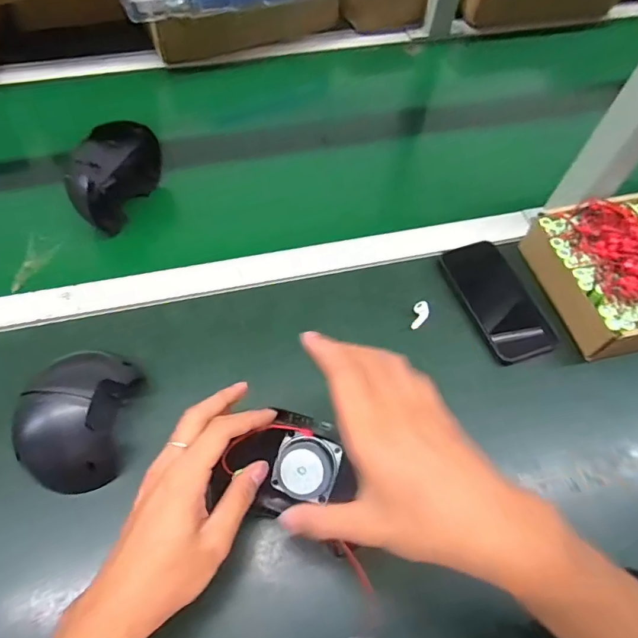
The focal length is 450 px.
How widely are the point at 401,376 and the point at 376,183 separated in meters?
0.802

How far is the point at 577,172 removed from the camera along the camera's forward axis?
546 mm

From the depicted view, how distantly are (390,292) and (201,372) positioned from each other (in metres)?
0.234

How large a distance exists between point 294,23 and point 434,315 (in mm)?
600

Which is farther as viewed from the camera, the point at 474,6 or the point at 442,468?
the point at 474,6

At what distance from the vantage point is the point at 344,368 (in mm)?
292

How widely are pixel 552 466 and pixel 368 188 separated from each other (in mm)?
752

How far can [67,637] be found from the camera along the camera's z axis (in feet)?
0.845

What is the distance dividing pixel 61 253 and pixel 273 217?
60.5 cm

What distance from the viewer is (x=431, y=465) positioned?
25.9 centimetres

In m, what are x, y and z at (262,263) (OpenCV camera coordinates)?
(-0.070, -0.065, 0.539)

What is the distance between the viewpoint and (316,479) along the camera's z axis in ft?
1.161

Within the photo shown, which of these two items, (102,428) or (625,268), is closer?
(102,428)

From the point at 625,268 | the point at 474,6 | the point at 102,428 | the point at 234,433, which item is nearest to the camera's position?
the point at 234,433

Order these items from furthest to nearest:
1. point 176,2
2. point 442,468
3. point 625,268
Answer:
point 176,2 → point 625,268 → point 442,468

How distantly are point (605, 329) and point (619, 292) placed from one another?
41mm

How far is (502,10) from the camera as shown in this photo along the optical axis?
0.825 metres

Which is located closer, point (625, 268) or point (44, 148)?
point (625, 268)

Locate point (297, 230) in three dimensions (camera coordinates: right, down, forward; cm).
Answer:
(-5.7, -21.4, 110.1)

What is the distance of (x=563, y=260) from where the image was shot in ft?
1.630

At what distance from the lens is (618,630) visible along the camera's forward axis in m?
0.241

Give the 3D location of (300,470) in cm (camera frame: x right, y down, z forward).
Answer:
(-1.6, 12.2, 35.9)

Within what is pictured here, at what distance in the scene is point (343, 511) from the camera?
0.275m
